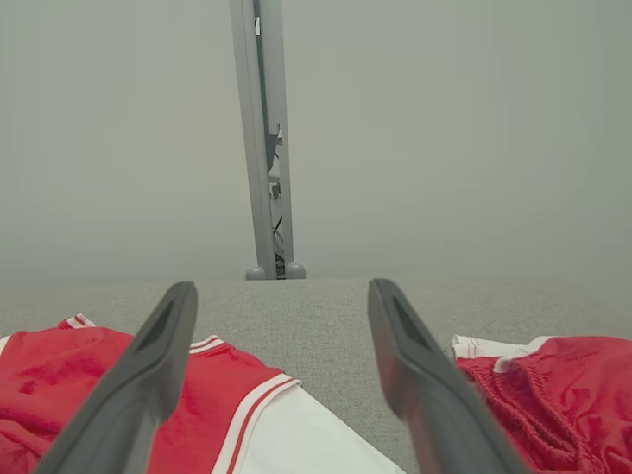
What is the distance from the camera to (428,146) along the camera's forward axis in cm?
73.3

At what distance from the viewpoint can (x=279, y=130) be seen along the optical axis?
2.372 feet

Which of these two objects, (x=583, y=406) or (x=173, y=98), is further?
(x=173, y=98)

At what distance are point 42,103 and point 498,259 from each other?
842mm

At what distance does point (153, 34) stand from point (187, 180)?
231 millimetres

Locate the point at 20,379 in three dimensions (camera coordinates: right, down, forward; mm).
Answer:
(-210, 101, 279)

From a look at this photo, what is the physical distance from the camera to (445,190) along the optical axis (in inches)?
30.12

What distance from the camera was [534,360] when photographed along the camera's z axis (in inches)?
11.95

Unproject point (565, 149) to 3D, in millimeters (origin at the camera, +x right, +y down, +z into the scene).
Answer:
(405, -142, 737)

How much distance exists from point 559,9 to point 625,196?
0.335 meters

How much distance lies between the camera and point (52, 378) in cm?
28.7

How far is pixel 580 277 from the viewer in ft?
2.731

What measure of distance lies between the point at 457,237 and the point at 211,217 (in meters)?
0.448

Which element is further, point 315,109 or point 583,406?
point 315,109

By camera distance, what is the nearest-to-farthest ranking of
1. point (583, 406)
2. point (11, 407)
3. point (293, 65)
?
1. point (11, 407)
2. point (583, 406)
3. point (293, 65)

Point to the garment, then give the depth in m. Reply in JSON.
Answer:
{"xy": [53, 401], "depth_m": 0.251}

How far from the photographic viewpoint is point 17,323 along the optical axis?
42.8 cm

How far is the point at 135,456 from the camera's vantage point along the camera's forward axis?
0.066m
